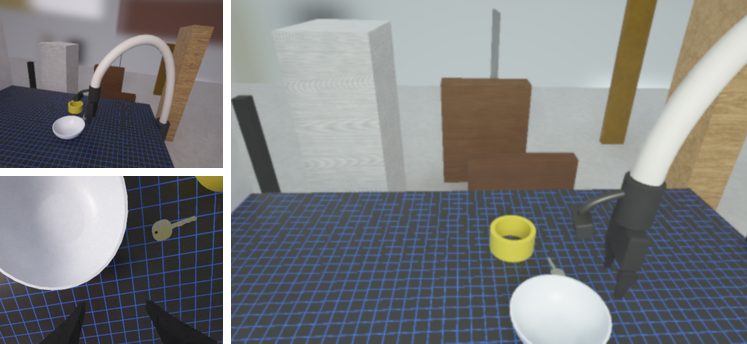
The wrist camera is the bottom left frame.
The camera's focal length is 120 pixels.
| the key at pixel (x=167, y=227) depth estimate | 17.3 cm |
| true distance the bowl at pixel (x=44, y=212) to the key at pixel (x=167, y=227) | 16.1 cm |
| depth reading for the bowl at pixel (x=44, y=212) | 15.7 cm |
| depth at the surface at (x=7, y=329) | 18.4 cm |
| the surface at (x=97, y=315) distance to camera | 19.0 cm |
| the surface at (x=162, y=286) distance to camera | 19.0 cm |
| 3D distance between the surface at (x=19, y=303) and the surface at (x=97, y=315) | 12.4 cm |
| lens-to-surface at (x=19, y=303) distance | 17.8 cm |
